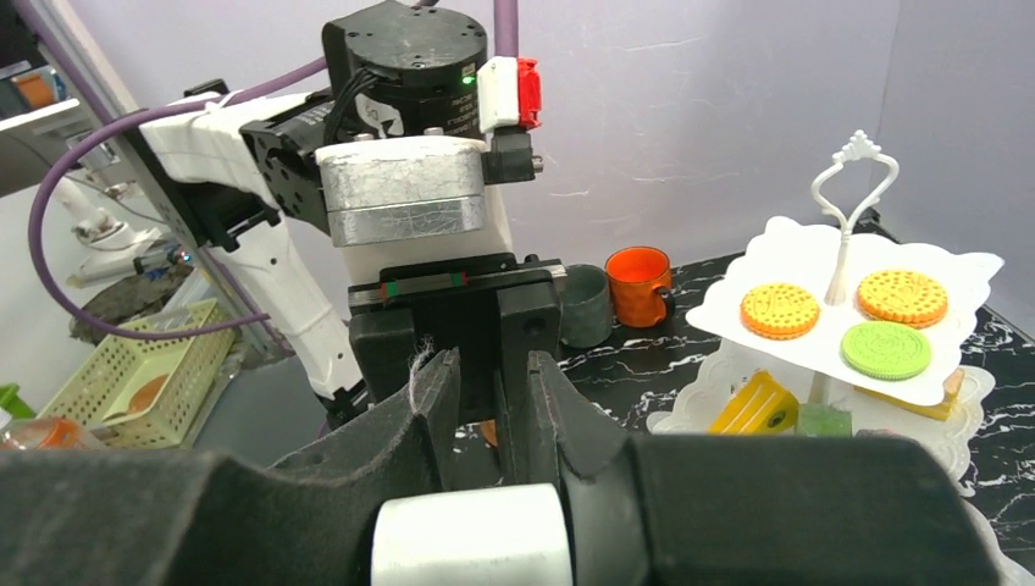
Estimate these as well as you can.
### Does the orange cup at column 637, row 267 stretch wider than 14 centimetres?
no

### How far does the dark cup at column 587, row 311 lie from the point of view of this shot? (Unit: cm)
Its depth is about 70.4 centimetres.

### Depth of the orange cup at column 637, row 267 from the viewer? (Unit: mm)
It's about 758 millimetres away.

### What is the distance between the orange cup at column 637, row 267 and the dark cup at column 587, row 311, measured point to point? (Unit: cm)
Approximately 11.4 centimetres.

